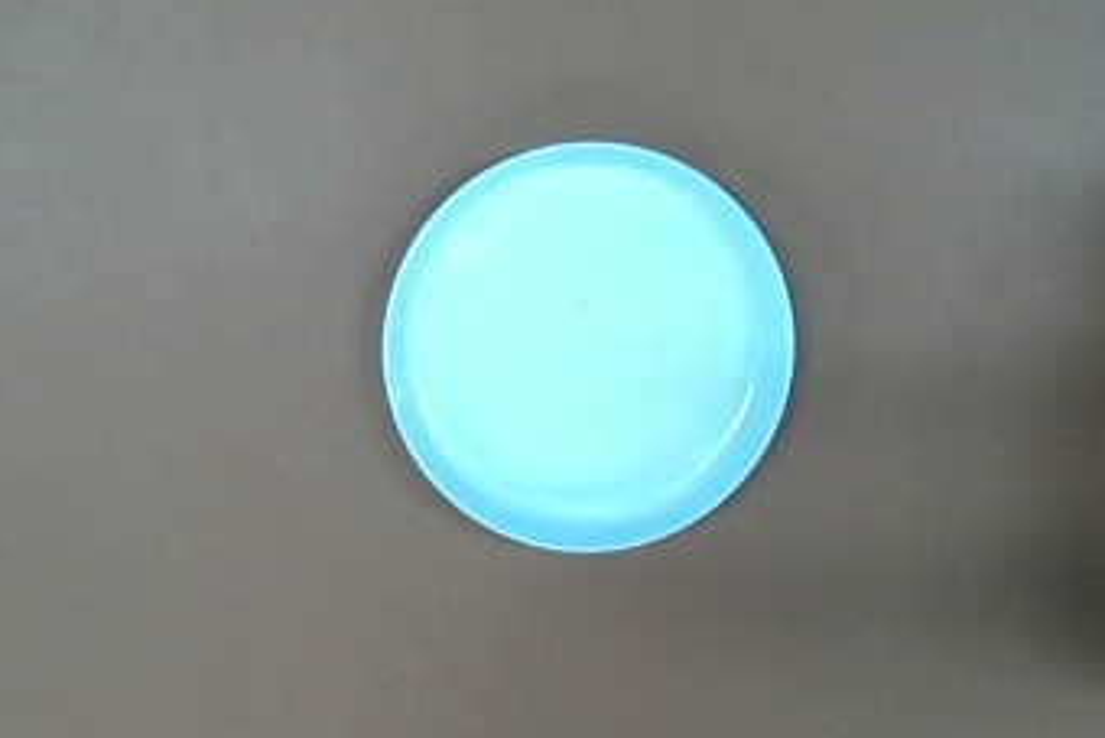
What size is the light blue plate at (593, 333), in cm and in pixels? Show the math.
True size ≈ 18.7 cm
Edges: (385, 347), (794, 347)
Size in pixels = 794 − 385 = 409 px
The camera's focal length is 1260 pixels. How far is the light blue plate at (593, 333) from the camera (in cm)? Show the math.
Distance = focal length × true size ÷ size in pixels = 1260 × 18.7 ÷ 409 = 57.6 cm
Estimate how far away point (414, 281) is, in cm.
57.9
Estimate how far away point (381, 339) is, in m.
0.595
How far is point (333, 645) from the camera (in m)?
0.622
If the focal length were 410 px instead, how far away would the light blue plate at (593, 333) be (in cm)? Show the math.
Distance = focal length × true size ÷ size in pixels = 410 × 18.7 ÷ 409 = 18.7 cm
